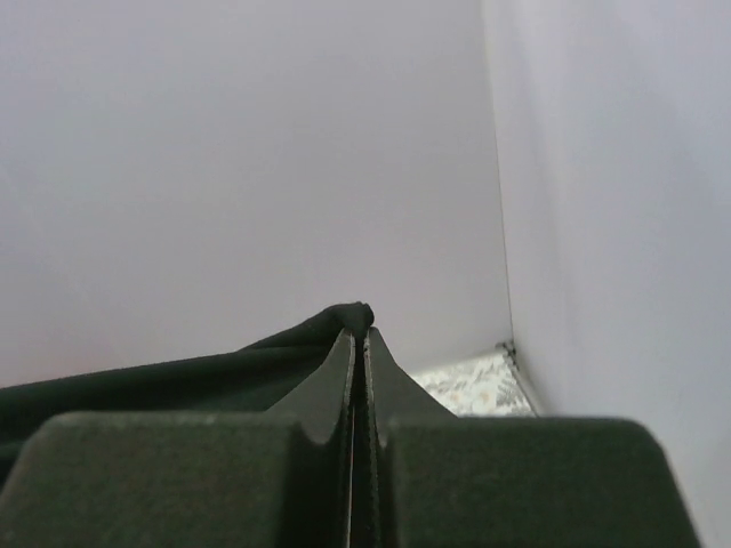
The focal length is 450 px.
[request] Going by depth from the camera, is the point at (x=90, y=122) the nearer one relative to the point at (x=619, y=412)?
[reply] No
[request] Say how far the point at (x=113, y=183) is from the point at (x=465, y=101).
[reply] 0.606 m
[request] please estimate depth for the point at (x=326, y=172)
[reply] 0.775 m
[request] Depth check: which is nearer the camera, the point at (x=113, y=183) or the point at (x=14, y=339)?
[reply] The point at (x=113, y=183)
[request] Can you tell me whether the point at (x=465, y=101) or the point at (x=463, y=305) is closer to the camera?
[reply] The point at (x=465, y=101)
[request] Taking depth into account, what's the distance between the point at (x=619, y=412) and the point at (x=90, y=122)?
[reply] 0.875 m
